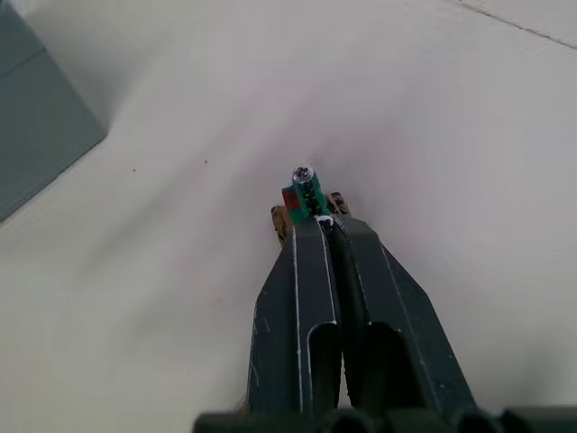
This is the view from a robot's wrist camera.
### How far is the surface at (x=342, y=191) from where the picture was taken?
A: 24.8cm B: 12.4cm C: 6.2cm
B

### Estimate the camera's range to the surface at (x=257, y=158).
A: 13.3cm B: 29.2cm C: 64.3cm D: 141.5cm
A

### Of the two, the surface at (x=225, y=134) and the surface at (x=185, y=240), which is closest to the camera?
A: the surface at (x=185, y=240) B: the surface at (x=225, y=134)
A

### How much is the distance from the surface at (x=368, y=207) to the surface at (x=305, y=261)?
A: 5.6cm B: 20.7cm C: 10.8cm D: 39.9cm
A

